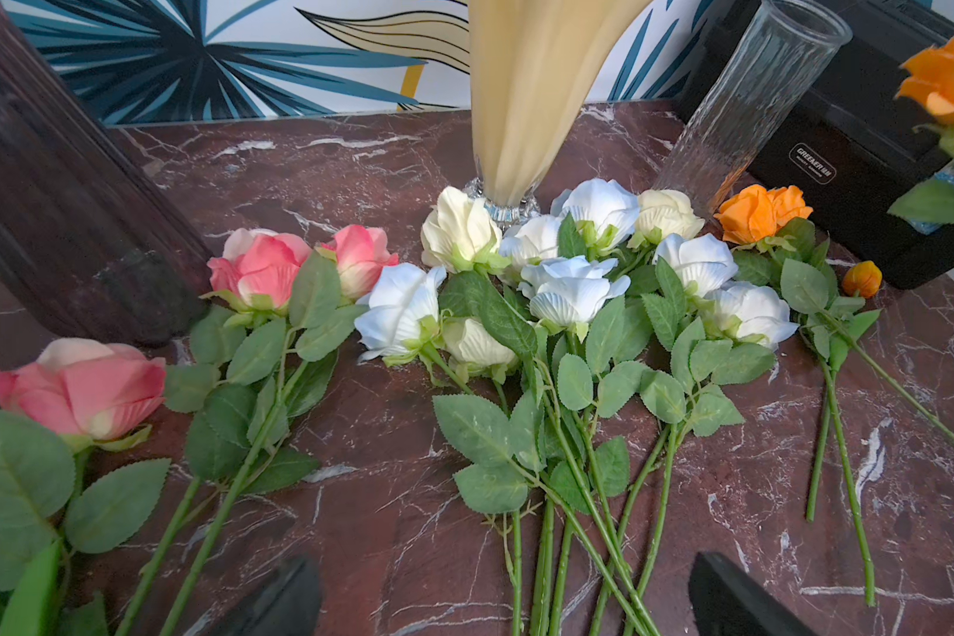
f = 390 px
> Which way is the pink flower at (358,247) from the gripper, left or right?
left
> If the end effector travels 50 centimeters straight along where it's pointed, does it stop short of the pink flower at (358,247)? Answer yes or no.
no
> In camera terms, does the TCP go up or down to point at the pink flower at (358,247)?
up
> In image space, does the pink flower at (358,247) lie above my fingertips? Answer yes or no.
yes
